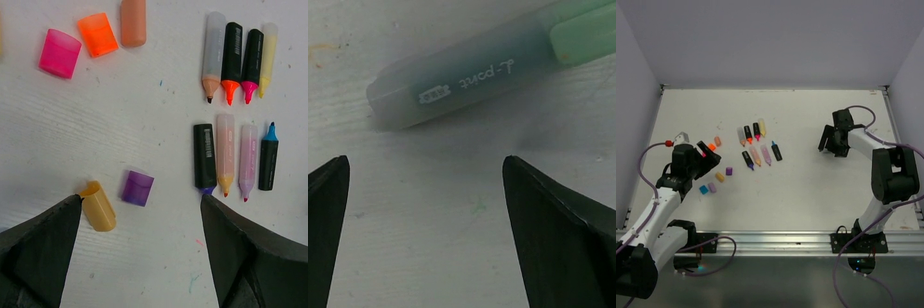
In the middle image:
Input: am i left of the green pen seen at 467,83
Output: Yes.
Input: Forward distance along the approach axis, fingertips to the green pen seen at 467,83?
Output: The green pen seen at 467,83: 0.5 inches.
